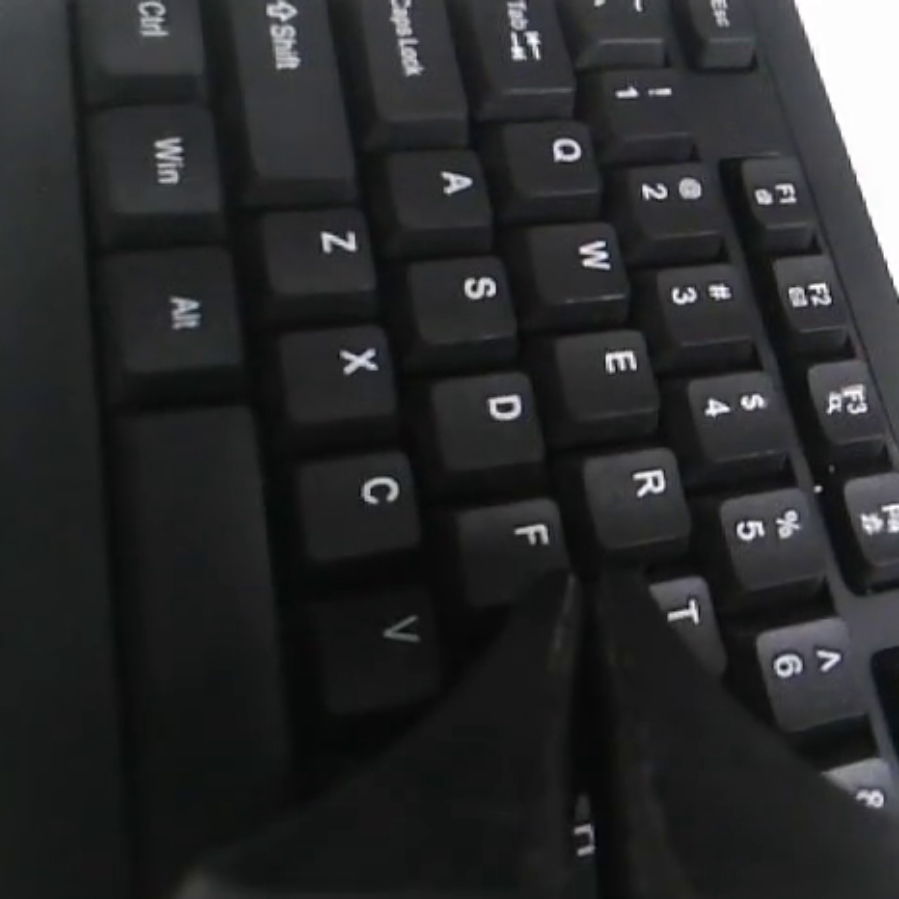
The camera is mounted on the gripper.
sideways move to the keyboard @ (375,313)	Left 3.0 cm
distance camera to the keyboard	13.9 cm
